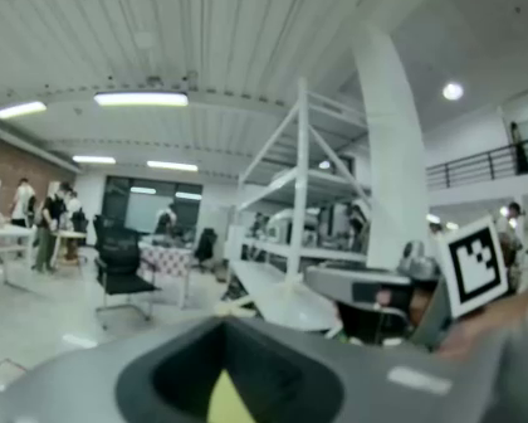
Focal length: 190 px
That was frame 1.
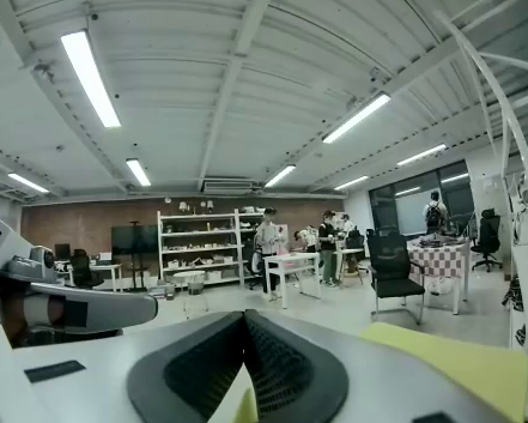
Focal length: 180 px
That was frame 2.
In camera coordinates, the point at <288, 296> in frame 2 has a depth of 10.3 ft.
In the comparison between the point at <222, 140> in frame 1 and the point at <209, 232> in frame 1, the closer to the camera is the point at <222, 140> in frame 1.
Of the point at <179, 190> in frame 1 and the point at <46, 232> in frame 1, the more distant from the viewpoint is the point at <179, 190> in frame 1.
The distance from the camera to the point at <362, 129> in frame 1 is 4.0 ft.
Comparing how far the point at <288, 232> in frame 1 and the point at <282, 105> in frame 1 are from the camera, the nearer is the point at <288, 232> in frame 1.
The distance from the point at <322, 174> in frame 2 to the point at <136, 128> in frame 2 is 15.6 ft.
